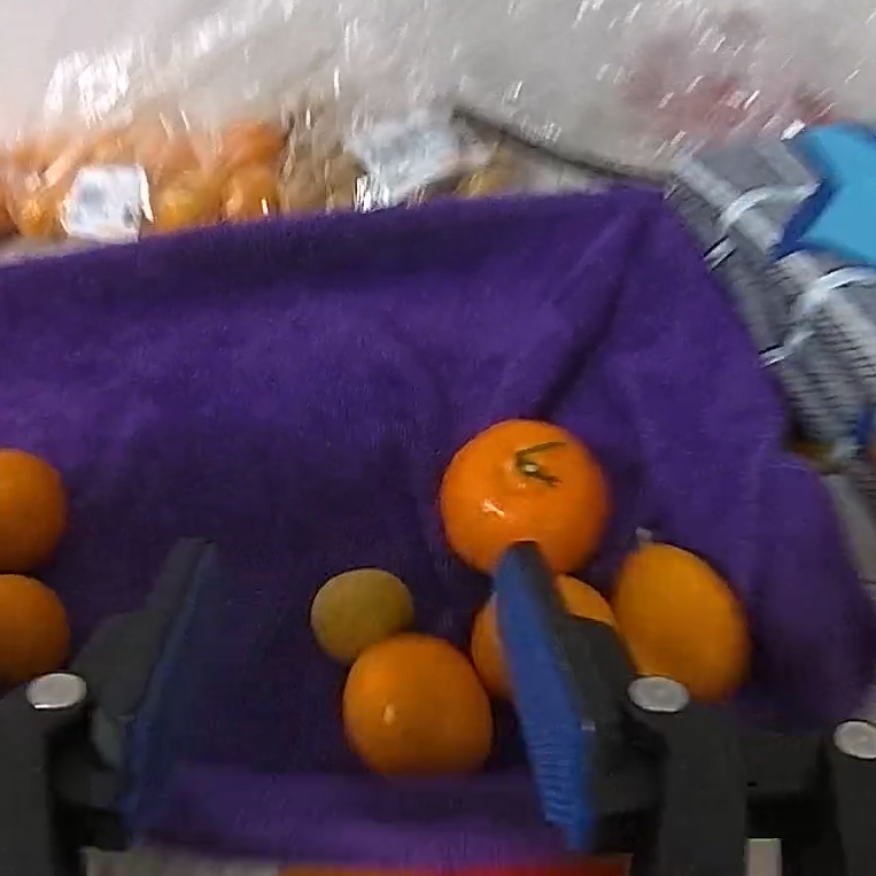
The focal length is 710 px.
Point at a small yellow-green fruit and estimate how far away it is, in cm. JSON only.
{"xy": [361, 613], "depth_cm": 16.4}
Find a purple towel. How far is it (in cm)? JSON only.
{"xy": [297, 378], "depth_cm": 24.9}
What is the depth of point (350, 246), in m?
0.264
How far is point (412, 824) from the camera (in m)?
0.120
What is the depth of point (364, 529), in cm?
20.0
